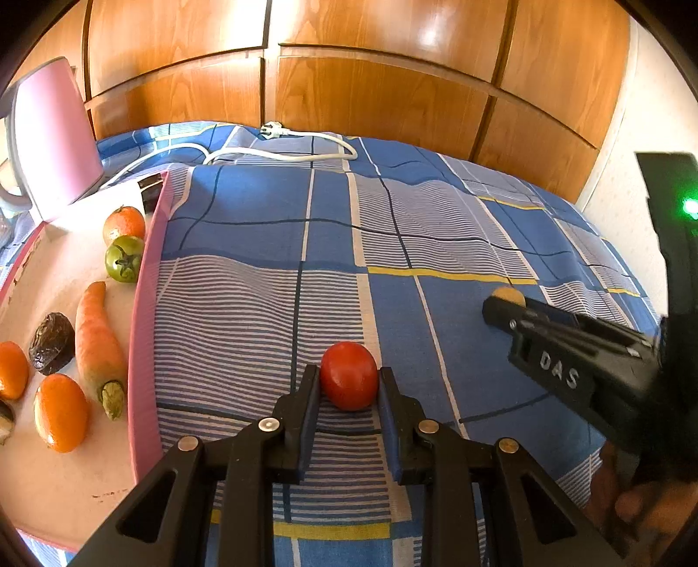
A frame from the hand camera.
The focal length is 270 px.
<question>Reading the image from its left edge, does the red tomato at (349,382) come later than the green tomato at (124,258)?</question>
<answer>yes</answer>
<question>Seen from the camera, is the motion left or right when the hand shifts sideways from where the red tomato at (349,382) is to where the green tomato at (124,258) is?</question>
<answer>left</answer>
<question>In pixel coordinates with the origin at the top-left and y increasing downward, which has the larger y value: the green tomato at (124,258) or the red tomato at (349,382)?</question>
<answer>the red tomato</answer>
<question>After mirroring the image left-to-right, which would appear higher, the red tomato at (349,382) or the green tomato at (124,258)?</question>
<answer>the green tomato</answer>
